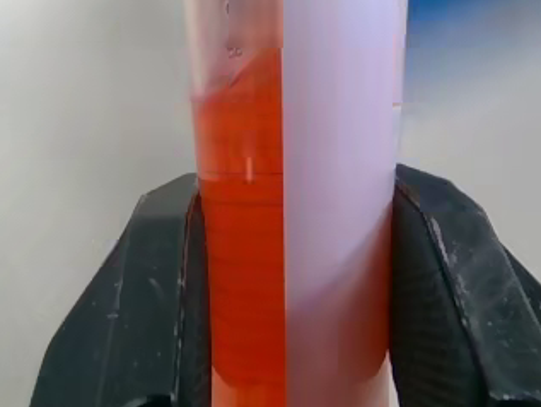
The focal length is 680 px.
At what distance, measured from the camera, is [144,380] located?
0.198 ft

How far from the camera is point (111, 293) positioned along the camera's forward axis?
0.068m

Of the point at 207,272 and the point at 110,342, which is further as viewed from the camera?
the point at 207,272

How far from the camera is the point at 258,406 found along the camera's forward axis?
0.090m

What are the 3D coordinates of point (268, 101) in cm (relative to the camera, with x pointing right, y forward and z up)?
(0.0, 7.2, 1.1)

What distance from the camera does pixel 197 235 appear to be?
0.081 metres

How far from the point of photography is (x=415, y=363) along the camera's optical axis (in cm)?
7.7

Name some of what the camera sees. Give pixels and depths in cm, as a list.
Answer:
- red test tube [292, 235]: 7.8 cm

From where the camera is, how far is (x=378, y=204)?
79 millimetres

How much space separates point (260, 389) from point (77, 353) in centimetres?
3.2

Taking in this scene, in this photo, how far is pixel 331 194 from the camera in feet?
0.249

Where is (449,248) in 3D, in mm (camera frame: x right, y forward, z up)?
(18, 71, -4)

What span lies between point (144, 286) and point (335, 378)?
31 mm

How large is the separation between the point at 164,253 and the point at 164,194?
0.015m

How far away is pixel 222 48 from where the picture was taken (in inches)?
2.85

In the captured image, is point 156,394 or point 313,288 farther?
point 313,288
